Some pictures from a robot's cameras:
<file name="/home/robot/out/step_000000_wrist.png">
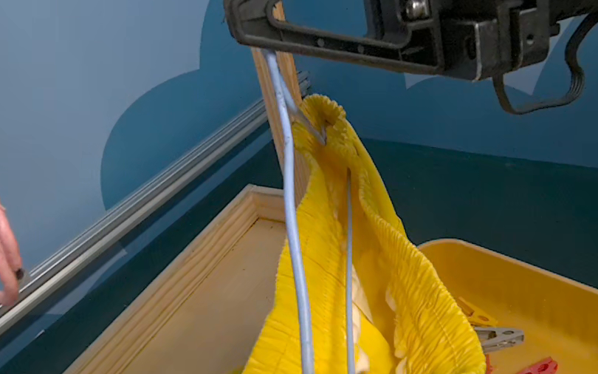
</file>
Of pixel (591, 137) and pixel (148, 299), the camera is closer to pixel (148, 299).
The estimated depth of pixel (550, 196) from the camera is 639 millimeters.
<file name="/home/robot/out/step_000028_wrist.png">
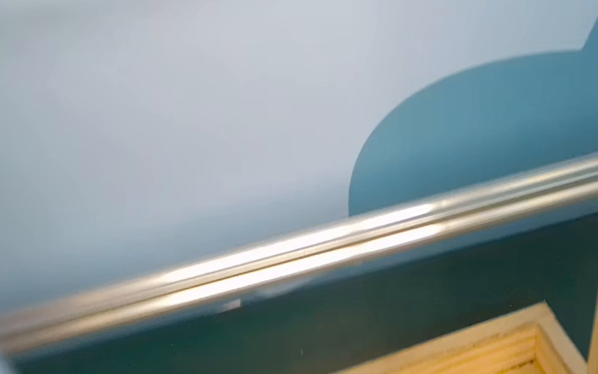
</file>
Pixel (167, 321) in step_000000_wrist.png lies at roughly 607 millimeters from the camera.
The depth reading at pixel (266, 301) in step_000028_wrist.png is 530 millimeters.
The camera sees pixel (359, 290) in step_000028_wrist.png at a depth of 507 millimeters.
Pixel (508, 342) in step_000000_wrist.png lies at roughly 484 millimeters from the camera.
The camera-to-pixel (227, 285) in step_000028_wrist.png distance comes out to 486 millimeters.
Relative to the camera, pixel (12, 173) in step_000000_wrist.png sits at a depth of 628 millimeters.
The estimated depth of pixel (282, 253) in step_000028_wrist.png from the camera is 482 millimeters.
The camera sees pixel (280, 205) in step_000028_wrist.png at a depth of 486 millimeters.
